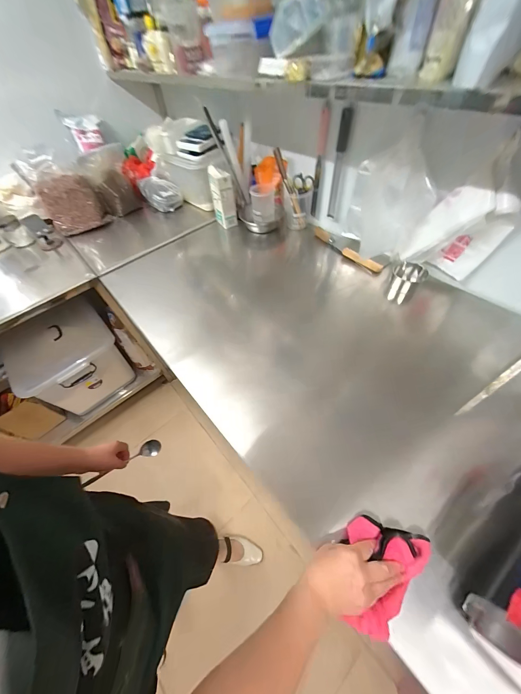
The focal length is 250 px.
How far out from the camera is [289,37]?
1.778ft

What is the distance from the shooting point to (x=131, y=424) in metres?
1.372

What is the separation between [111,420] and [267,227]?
1305 mm

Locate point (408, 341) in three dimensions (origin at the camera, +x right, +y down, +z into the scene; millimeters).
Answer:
(558, -21, 945)

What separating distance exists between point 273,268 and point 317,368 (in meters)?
0.552

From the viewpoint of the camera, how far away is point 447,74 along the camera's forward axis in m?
0.414

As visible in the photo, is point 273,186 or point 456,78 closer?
point 456,78

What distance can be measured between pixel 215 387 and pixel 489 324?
124.5 centimetres

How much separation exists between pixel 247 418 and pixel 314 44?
1.417m

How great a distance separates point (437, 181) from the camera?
2.008 ft

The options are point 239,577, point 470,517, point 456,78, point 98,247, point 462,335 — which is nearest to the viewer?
point 456,78

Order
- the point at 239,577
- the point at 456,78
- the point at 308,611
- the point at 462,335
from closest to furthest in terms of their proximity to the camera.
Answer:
the point at 308,611, the point at 456,78, the point at 462,335, the point at 239,577

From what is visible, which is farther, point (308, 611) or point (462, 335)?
point (462, 335)

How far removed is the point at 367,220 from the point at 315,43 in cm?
41.4

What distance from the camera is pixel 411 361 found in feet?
3.149

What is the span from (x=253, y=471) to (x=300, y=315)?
83.7 cm

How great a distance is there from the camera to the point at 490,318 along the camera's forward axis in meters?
0.730

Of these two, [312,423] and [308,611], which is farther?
[312,423]

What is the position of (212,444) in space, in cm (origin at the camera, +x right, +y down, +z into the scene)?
(-26.2, 53.5, 137.0)

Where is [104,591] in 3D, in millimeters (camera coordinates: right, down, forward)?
(-179, 281, 287)

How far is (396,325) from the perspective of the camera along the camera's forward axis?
95.0 centimetres

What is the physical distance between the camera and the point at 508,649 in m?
0.296

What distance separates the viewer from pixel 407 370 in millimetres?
978
